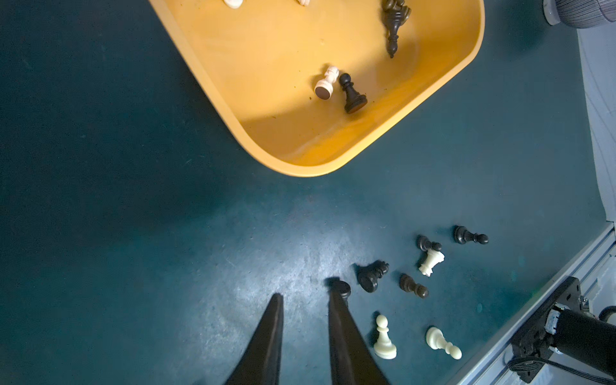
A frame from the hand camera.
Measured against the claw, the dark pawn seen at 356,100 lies right.
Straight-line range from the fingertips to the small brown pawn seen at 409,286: 0.178m.
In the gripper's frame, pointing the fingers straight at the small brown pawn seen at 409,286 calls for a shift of 0.110m to the right and 0.101m down.
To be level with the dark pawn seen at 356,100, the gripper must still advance 0.142m.
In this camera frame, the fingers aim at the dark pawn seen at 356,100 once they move up.
